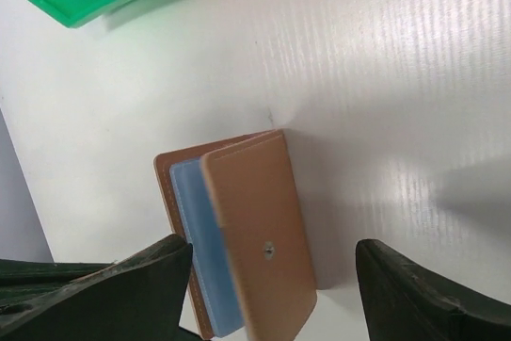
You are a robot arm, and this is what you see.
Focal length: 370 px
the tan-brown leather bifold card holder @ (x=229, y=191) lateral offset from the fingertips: 0.8 inches to the left
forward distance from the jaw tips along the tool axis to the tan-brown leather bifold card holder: 0.8 inches
